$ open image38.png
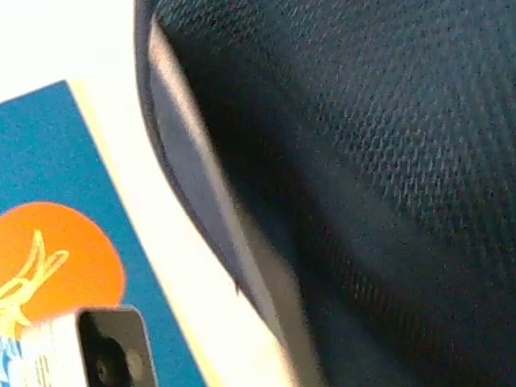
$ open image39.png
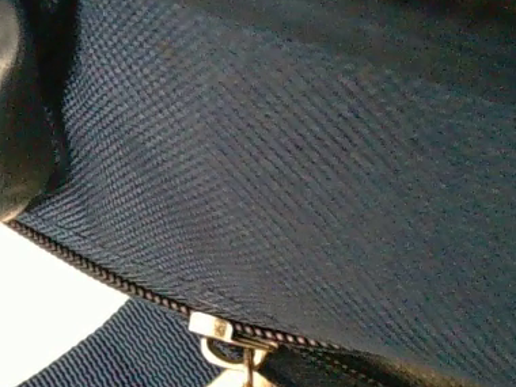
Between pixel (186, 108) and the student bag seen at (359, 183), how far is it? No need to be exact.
2 centimeters
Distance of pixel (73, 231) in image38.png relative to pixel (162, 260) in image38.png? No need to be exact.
10 centimeters
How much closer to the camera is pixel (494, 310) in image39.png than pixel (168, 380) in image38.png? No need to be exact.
55 centimeters
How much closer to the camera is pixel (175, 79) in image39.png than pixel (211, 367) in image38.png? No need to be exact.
57 centimeters
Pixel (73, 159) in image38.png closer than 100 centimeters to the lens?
Yes
